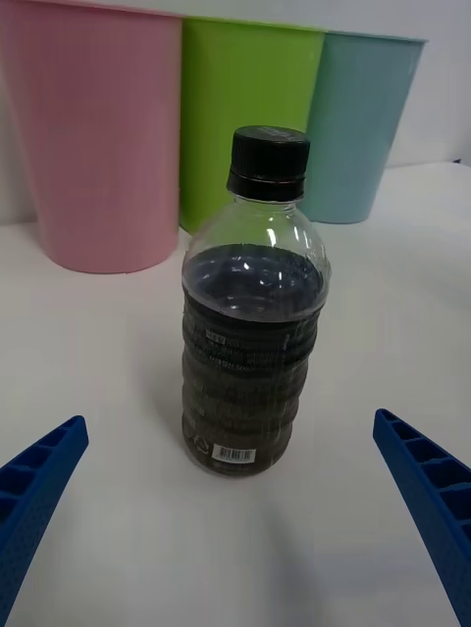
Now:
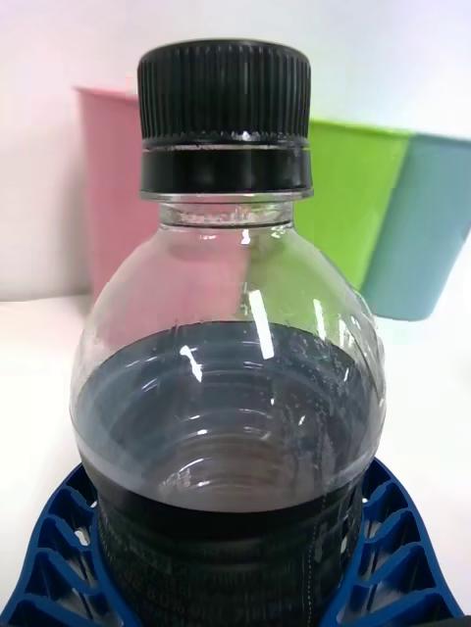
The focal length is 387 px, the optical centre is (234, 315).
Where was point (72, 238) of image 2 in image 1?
[5, 163]
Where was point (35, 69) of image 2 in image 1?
out of view
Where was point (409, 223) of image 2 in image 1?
[336, 126]
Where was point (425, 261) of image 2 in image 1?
[354, 163]
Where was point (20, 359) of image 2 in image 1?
out of view
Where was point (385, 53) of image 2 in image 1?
out of view
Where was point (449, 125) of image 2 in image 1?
[382, 24]
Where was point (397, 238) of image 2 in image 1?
[327, 142]
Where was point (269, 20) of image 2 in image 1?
out of view
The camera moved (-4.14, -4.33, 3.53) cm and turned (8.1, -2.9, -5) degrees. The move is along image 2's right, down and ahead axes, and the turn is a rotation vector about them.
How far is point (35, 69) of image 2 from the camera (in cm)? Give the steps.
In image 1: out of view, so can't triangulate
Depth by eye ~ 35.1 cm
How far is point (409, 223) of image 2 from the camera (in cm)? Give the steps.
In image 1: (336, 126)
Lens distortion: small
Without the rotation = (336, 126) rotated by (-8.1, 2.9, 5) degrees = (364, 197)
Parallax in x = 364 - 409 = -45 px
Pixels from centre = 364 - 234 = 130 px
Depth = (focal length * move right - pixels from centre * move ahead) / parallax = (387 * (-4.14) - 130 * 3.53) / (-45) = (-1602.18 - 458.9) / (-45) = -2061.08 / (-45) = 45.8 cm
